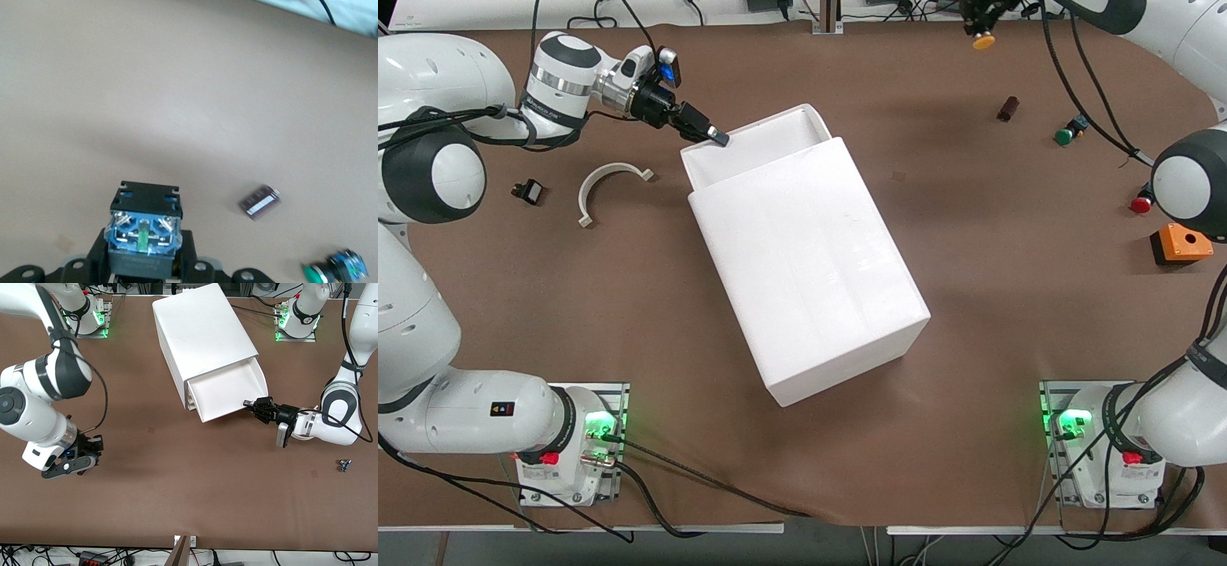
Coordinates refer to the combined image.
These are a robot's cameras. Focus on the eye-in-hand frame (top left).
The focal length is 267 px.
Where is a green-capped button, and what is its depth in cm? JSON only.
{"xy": [330, 271], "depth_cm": 39.5}
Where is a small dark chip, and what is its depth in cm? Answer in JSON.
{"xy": [259, 202], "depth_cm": 39.5}
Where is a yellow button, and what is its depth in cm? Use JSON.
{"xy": [144, 235], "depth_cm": 12.8}
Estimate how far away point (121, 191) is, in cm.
15.0
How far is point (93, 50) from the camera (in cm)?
41.4
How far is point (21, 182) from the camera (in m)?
0.432
